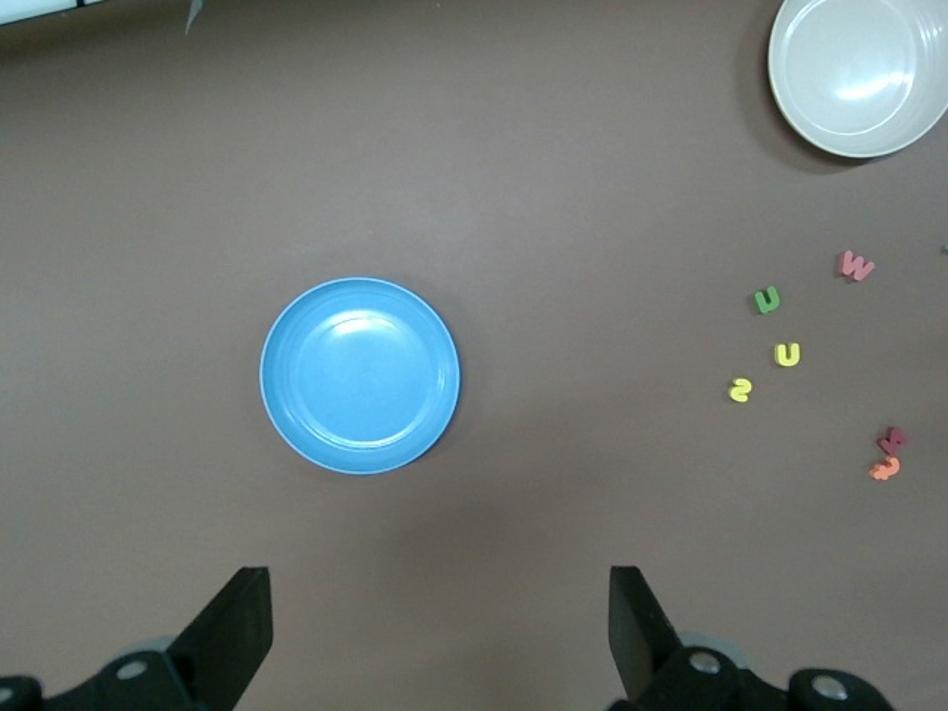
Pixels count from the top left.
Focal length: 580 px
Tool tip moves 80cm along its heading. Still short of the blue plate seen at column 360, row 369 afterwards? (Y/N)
N
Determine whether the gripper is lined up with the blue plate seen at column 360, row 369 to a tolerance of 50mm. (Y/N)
N
